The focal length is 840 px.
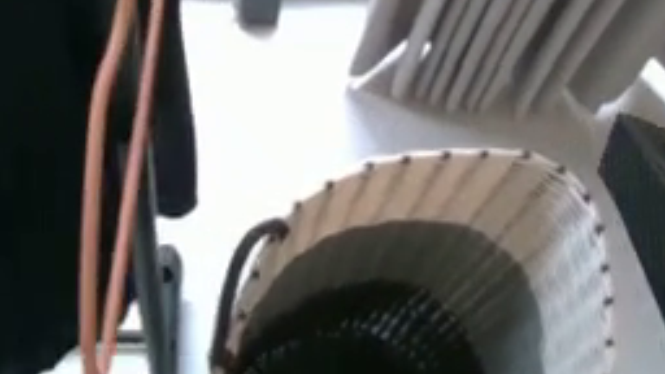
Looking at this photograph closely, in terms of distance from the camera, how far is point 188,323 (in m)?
1.424

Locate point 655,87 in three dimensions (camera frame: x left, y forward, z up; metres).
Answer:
(-0.658, 1.820, 0.208)

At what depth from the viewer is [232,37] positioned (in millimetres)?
1716

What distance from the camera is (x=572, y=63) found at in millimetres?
1564

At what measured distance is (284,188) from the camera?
5.221 feet

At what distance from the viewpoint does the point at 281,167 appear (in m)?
1.620

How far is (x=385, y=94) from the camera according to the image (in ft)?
5.550

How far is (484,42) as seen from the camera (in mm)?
1505

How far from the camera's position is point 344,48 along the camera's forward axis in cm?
172.9

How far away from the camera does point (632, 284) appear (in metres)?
1.597
